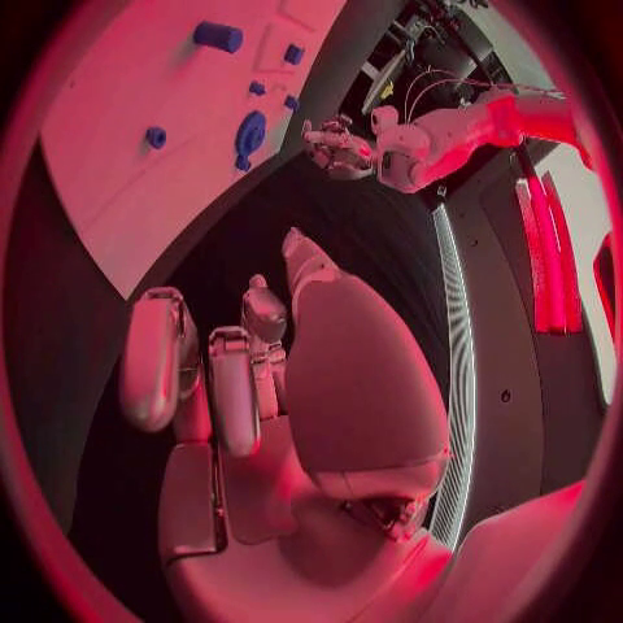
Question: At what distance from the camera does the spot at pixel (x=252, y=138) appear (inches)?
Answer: It's about 7.9 inches away.

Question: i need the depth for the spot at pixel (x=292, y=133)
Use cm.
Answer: About 35.7 centimeters.

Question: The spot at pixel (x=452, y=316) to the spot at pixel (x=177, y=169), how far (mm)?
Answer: 1937 millimeters or so.

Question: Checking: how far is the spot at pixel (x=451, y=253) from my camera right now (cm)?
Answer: 164.3 centimeters from the camera.

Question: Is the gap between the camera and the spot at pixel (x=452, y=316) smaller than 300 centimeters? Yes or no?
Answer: yes

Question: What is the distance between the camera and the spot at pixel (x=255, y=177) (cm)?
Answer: 35.7 centimeters.

